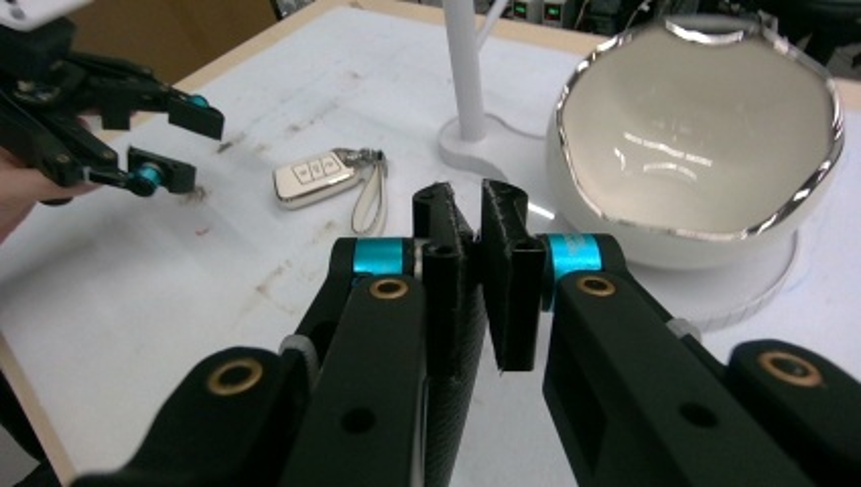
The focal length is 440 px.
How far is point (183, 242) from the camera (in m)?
0.357
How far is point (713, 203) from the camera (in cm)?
24.0
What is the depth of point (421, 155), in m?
0.376
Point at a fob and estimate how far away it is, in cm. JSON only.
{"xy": [315, 177], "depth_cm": 35.2}
